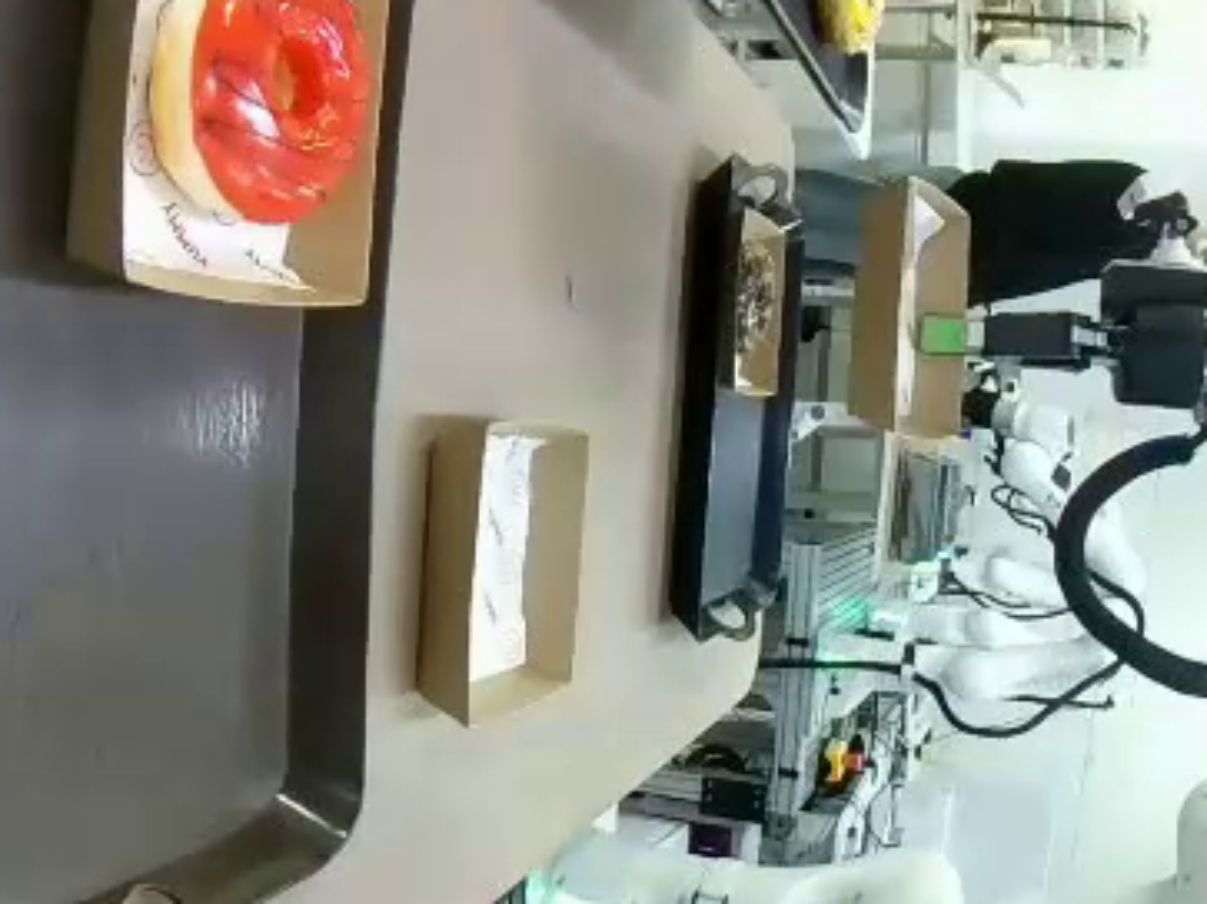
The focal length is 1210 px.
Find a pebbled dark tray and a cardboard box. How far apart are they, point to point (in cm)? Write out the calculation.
Pebbled dark tray: pixel (24, 520), depth ≈ 31.3 cm
Cardboard box: pixel (763, 237), depth ≈ 94.2 cm
Offset across the image ≈ 37.7 cm
Depth offset = 94.2 − 31.3 = 62.9 cm
Straight-line distance = √(offset across the image² + depth offset²) = √(37.7² + 62.9²) = 73.3 cm
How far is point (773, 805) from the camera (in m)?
2.708
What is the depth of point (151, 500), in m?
0.365
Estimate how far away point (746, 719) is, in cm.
273.8
